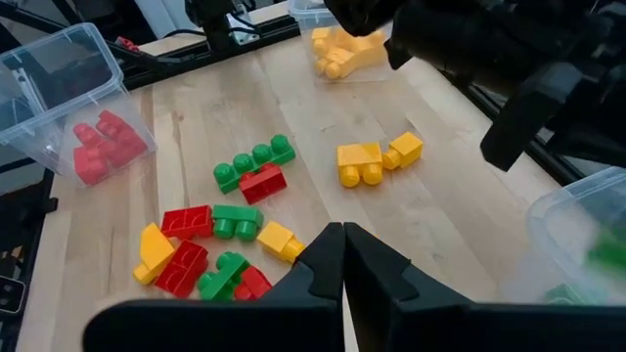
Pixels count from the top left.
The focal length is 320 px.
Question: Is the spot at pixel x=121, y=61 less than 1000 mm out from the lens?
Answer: yes

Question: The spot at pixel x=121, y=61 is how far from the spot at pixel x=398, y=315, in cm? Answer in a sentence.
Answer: The vector from the spot at pixel x=398, y=315 to the spot at pixel x=121, y=61 has a length of 80.4 cm.

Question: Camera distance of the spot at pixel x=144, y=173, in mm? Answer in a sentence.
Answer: The distance from the camera to the spot at pixel x=144, y=173 is 531 mm.

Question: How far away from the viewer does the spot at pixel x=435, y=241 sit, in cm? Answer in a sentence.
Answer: The distance between the lens and the spot at pixel x=435, y=241 is 39.5 cm.

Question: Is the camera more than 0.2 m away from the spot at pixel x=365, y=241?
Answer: no

